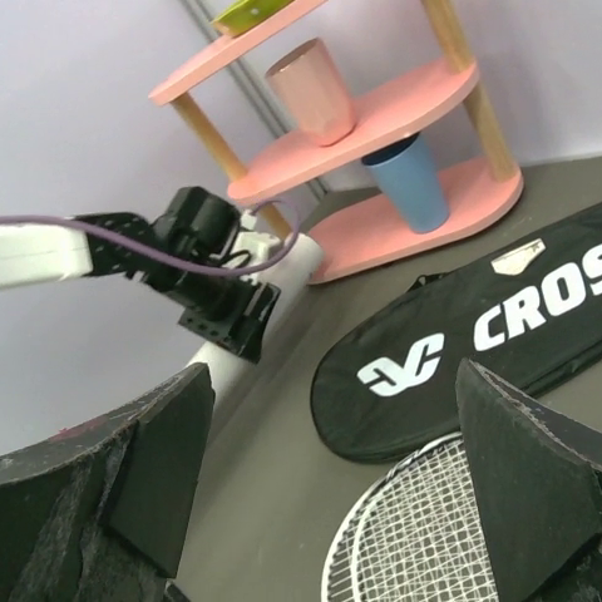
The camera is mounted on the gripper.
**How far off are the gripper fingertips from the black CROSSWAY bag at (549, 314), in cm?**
The fingertips are 42.1 centimeters from the black CROSSWAY bag at (549, 314).

